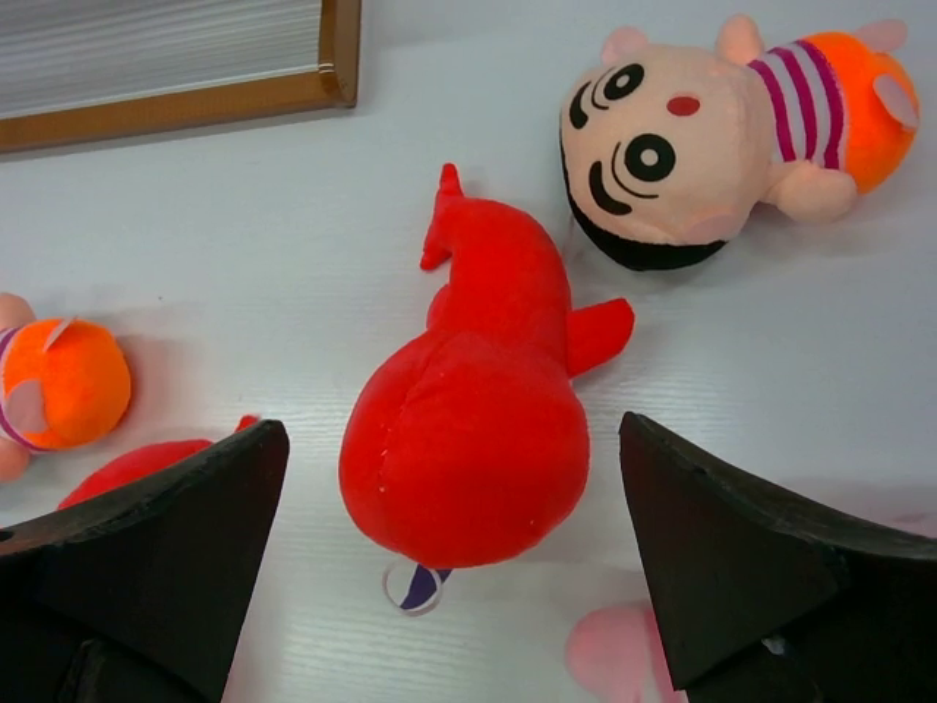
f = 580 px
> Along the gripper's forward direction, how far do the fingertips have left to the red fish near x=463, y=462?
3.8 centimeters.
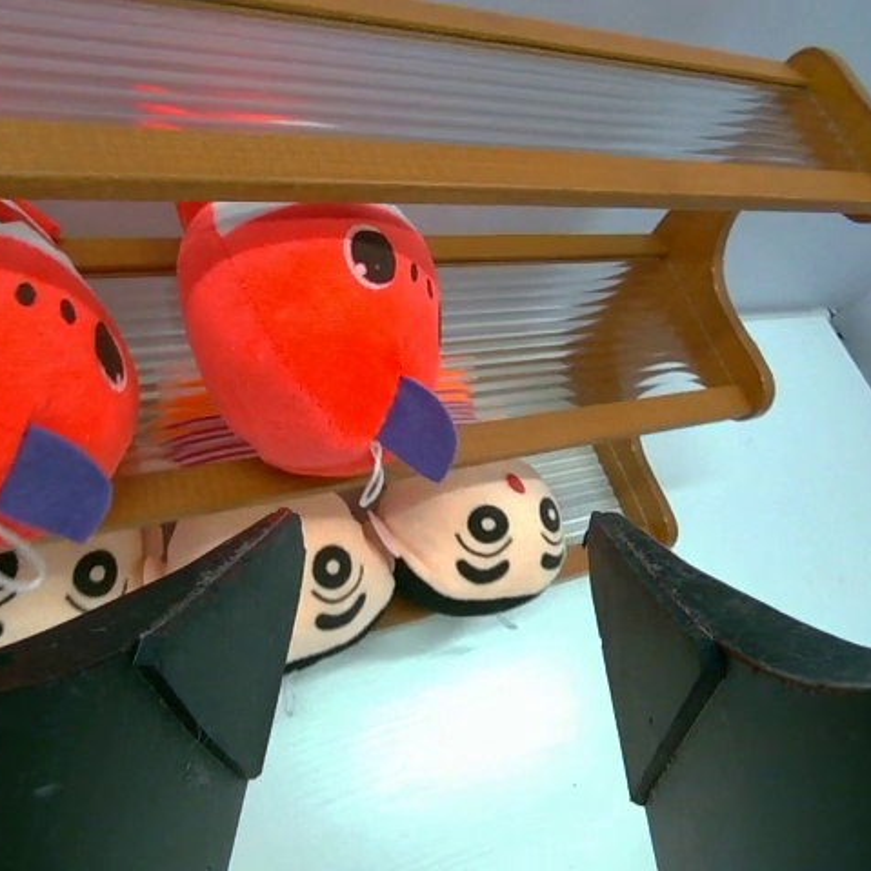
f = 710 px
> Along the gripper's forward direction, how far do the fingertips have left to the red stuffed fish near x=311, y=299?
10.1 centimeters.
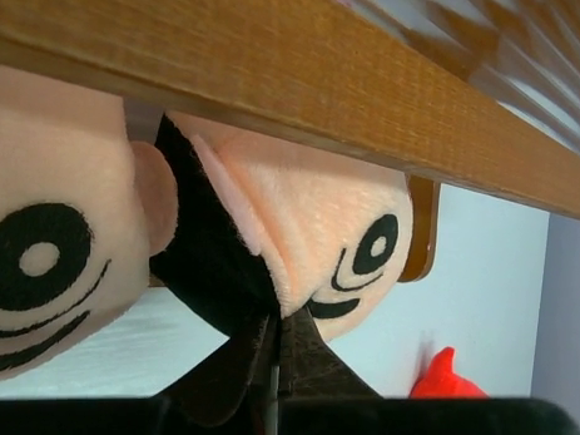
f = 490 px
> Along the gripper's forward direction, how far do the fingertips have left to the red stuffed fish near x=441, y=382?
9.1 centimeters.
